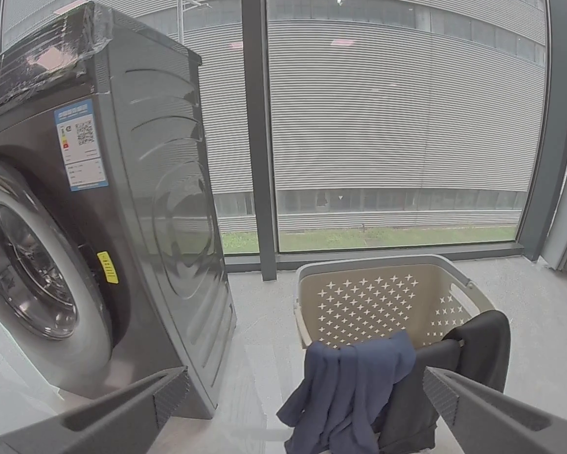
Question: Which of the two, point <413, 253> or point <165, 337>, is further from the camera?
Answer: point <413, 253>

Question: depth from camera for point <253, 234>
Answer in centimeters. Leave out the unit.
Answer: 116.3

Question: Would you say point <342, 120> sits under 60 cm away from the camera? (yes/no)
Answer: no

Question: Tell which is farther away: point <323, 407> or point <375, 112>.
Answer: point <375, 112>

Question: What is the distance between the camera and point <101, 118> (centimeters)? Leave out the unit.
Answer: 25.7

